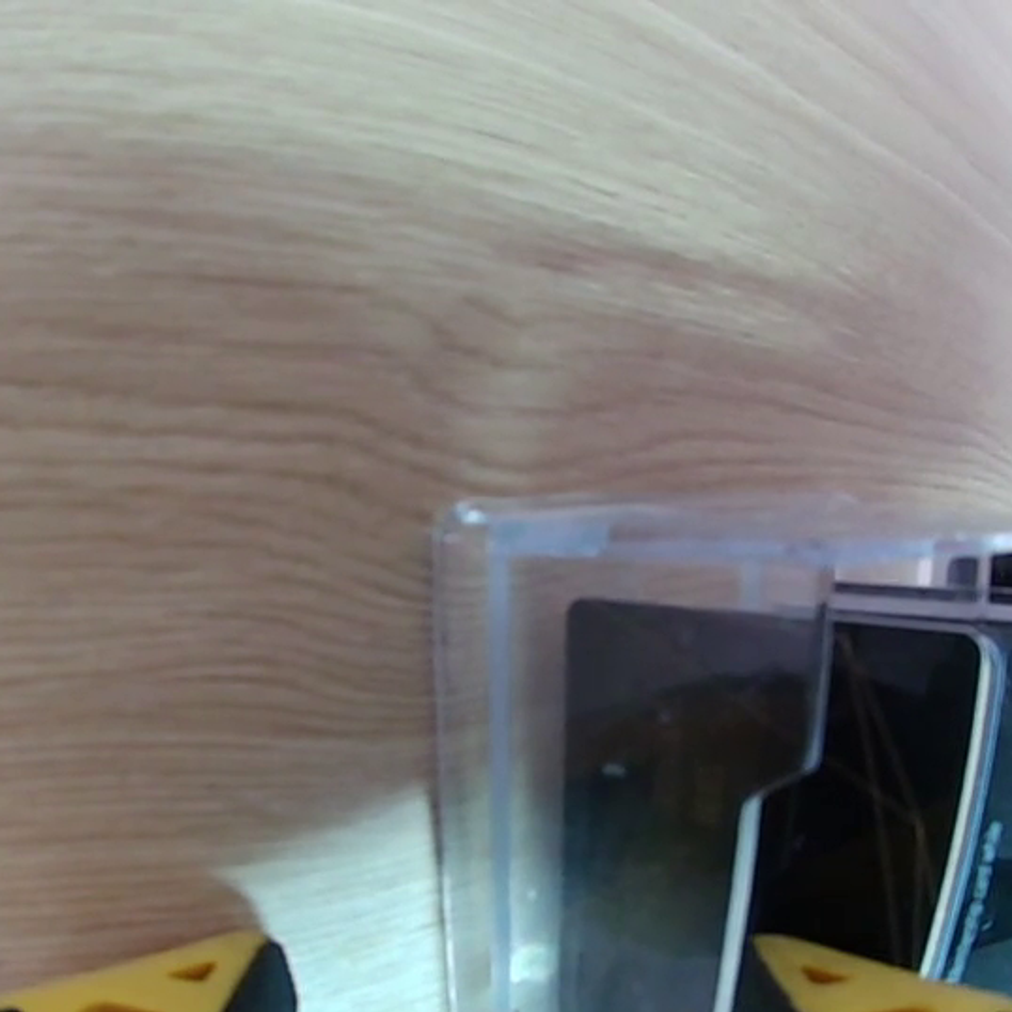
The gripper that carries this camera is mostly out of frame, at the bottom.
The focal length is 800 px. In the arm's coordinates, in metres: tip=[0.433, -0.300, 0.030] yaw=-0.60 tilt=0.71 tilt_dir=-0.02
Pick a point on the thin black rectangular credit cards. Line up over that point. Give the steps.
Thin black rectangular credit cards: pixel (659, 790)
Going straight down, the gripper lands at: (428, 913)
Error right in the picture ~ 0.021 m
Error up in the picture ~ 0.021 m
Picture right, in the arm's axes = (cos(yaw), sin(yaw)) = (cos(-0.60), sin(-0.60)) = (0.825, -0.565)
Picture up, in the arm's axes = (-sin(yaw), cos(yaw)) = (0.565, 0.825)
Move = error right * picture right + error up * picture up = 0.021 * (0.825, -0.565) + 0.021 * (0.565, 0.825) = (0.029, 0.005) m
Goal = tip + move = (0.433, -0.300) + (0.029, 0.005) = (0.462, -0.295) m
Distance to move = sqrt(0.029**2 + 0.005**2) = 0.029 m
Lined up before moving (within 0.02 m)? 0.029 >= 0.02, so no
